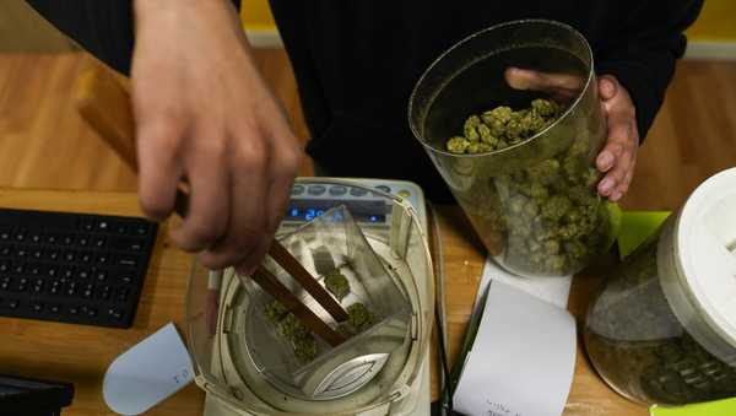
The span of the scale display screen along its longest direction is 87 mm.
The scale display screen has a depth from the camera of 641 mm.
